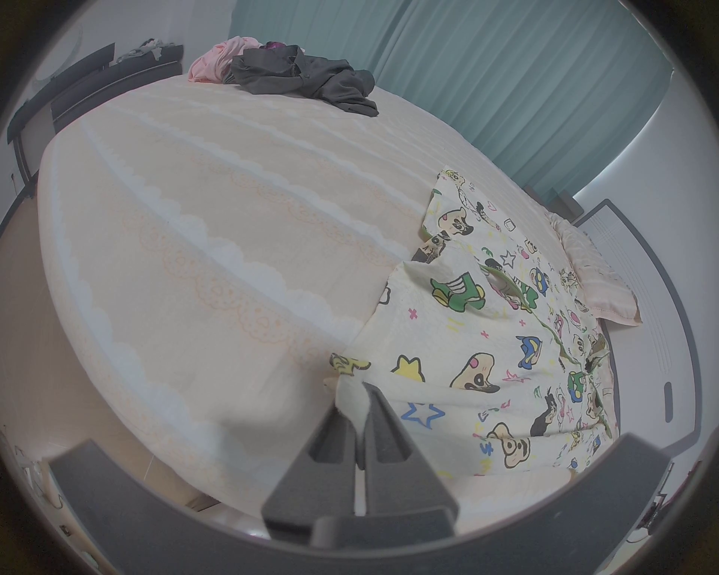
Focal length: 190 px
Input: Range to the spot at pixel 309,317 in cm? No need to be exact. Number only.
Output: 10
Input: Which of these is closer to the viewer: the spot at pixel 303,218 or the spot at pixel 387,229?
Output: spot at pixel 303,218
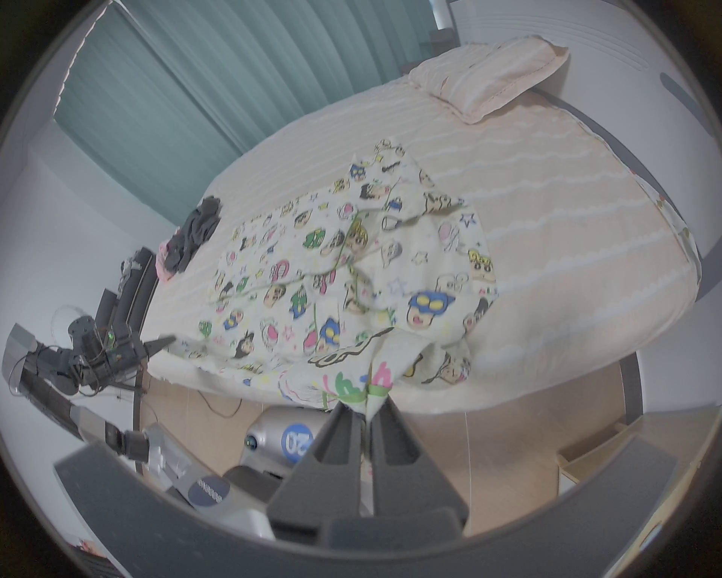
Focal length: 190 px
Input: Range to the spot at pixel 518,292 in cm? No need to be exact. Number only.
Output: 19
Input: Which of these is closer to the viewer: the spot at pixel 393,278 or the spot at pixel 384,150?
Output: spot at pixel 393,278
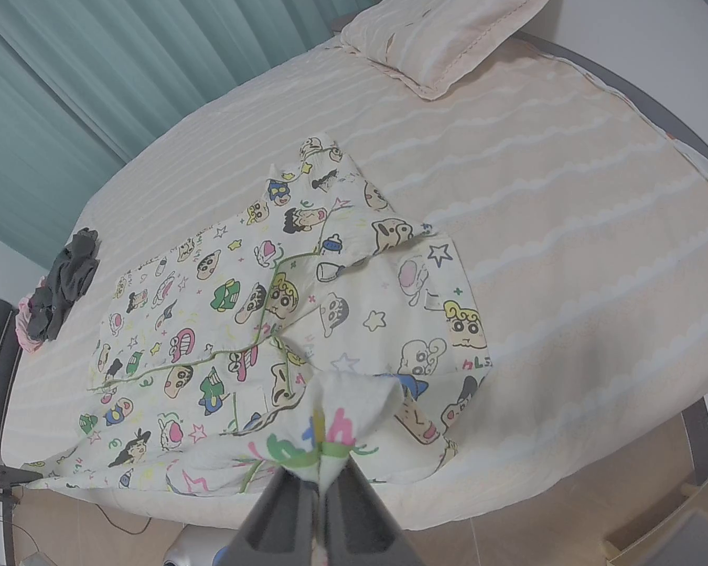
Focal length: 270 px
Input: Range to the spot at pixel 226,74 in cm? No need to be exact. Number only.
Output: 115
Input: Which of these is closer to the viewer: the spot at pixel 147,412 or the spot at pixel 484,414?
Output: spot at pixel 484,414
